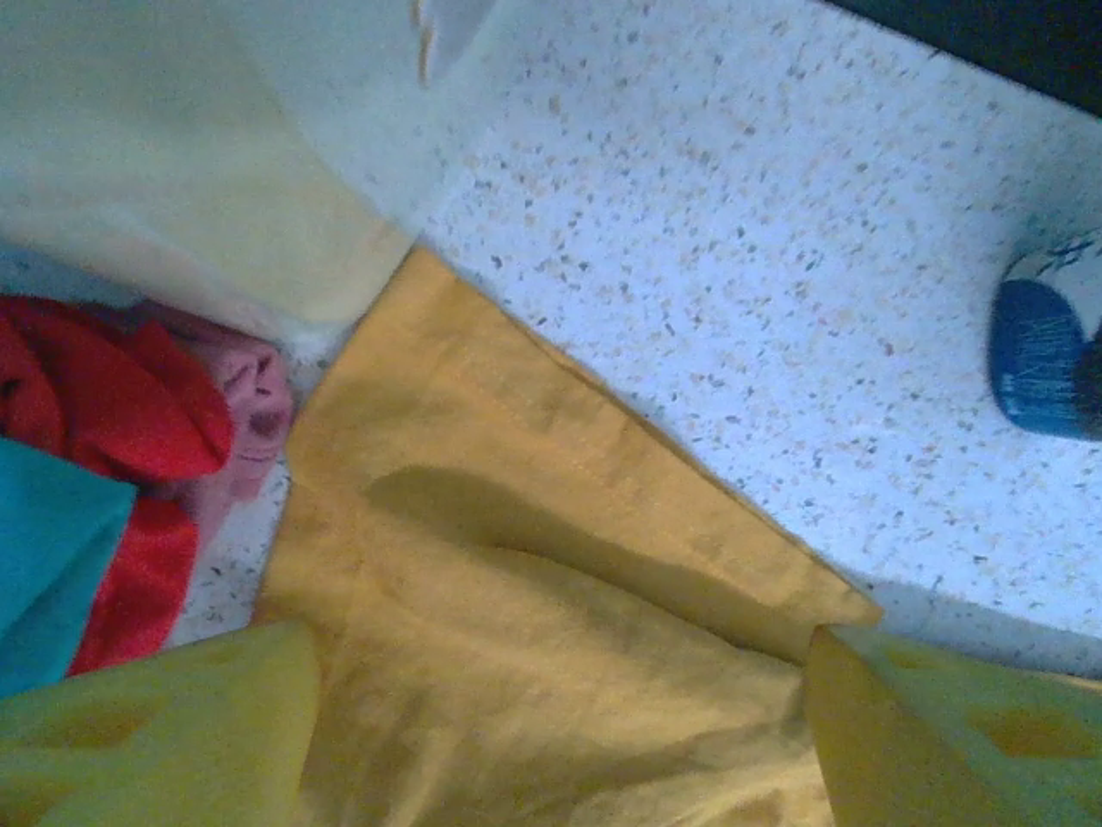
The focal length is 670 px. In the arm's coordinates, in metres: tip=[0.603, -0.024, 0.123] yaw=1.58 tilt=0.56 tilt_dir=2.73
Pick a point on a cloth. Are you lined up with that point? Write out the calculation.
Cloth: at (563, 629)
Where the gripper would land: (474, 545)
Gap right in the image ≈ 0.024 m
Gap up in the image ≈ -0.023 m
Image right, in the arm's axes = (cos(yaw), sin(yaw)) = (cos(1.58), sin(1.58)) = (-0.009, 1.000)
Image up, in the arm's axes = (-sin(yaw), cos(yaw)) = (-1.000, -0.009)
Move = gap right × image right + gap up × image up = 0.024 × (-0.009, 1.000) + (-0.023) × (-1.000, -0.009) = (0.023, 0.024) m
New position = tip + move = (0.603, -0.024) + (0.023, 0.024) = (0.626, 0.000) m
Length of the move = √(0.023² + 0.024²) = 0.033 m
Lined up (within 0.02 m)? 0.033 ≥ 0.02, so no
